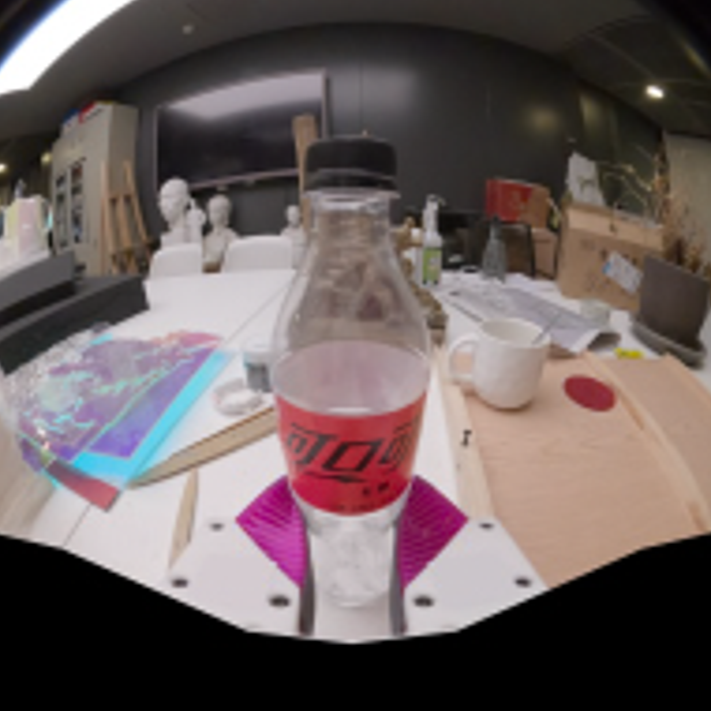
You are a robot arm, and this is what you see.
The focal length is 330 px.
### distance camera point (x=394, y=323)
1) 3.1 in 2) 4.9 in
1

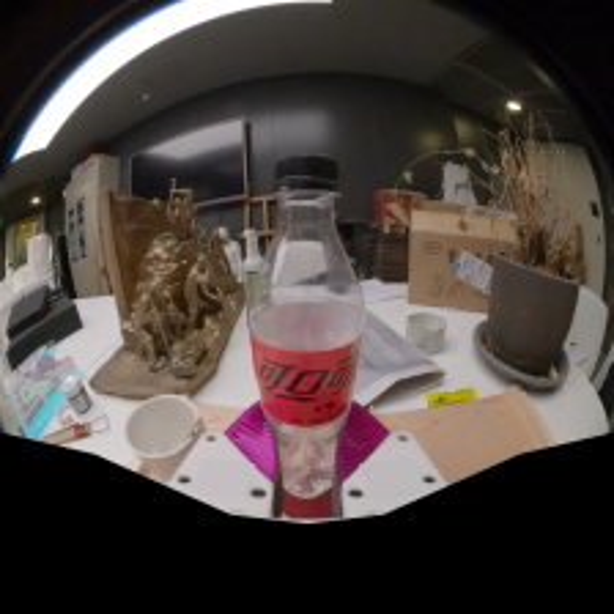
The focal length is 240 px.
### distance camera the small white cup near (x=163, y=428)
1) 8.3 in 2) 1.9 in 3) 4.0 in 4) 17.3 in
1

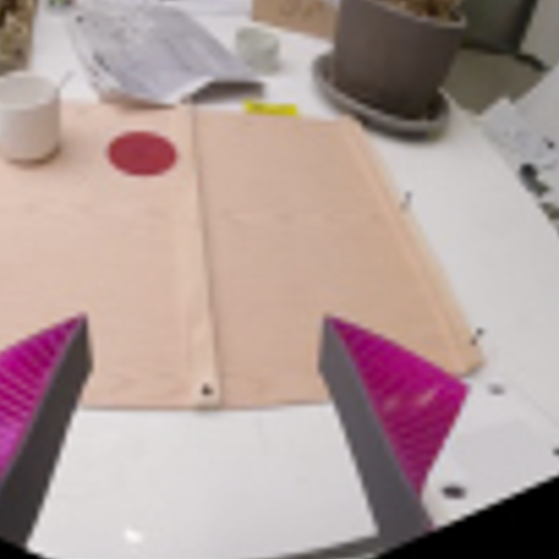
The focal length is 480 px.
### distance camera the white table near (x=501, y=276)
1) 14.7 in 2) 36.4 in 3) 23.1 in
3

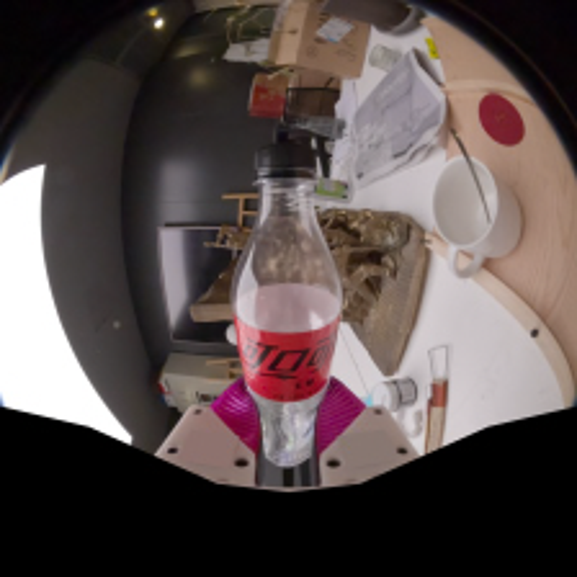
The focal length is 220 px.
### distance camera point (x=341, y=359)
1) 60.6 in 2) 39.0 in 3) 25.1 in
3

